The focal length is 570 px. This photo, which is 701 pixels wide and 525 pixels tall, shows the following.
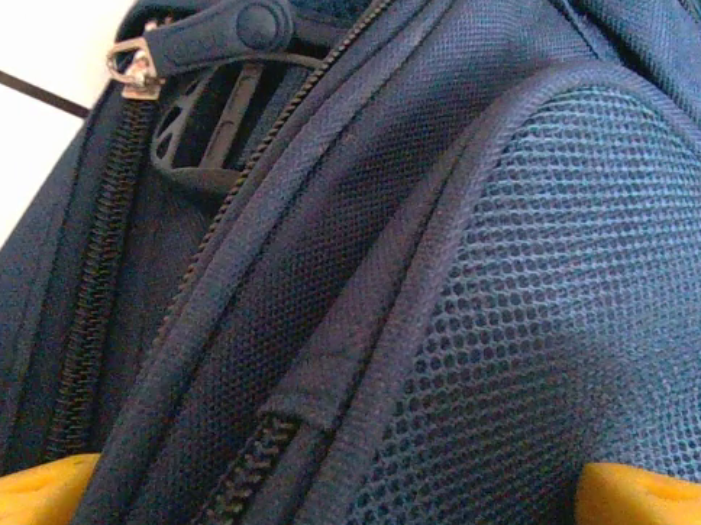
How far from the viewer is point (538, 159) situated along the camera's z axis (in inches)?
3.59

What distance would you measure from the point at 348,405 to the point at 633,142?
0.071 metres

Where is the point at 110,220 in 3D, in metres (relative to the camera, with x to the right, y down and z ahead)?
(-0.057, -0.010, 0.135)

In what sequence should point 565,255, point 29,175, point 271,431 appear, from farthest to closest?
point 29,175
point 565,255
point 271,431

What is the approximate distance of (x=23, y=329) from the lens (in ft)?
0.399

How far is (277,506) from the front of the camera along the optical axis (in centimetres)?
6.6

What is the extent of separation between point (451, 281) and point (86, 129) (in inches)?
4.20

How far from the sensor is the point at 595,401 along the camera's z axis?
0.305 feet

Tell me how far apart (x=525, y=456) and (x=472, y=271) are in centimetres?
2.9

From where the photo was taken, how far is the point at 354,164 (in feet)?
0.309

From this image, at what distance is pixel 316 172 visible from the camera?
9.1cm

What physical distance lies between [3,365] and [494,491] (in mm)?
101

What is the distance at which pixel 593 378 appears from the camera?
9.3 centimetres

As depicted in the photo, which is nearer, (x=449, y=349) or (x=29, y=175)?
(x=449, y=349)

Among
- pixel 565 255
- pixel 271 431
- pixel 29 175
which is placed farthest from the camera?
pixel 29 175

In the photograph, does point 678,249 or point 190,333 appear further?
point 678,249

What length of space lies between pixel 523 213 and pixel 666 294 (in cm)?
3.7

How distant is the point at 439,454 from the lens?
0.252ft

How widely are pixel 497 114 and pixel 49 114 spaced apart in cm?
11.6

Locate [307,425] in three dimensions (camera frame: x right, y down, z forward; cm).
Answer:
(-0.5, 2.0, 7.0)

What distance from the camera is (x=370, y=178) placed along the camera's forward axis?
9.6 cm

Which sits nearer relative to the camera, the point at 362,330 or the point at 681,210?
the point at 362,330

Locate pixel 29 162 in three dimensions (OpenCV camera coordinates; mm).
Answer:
(-79, -25, 140)
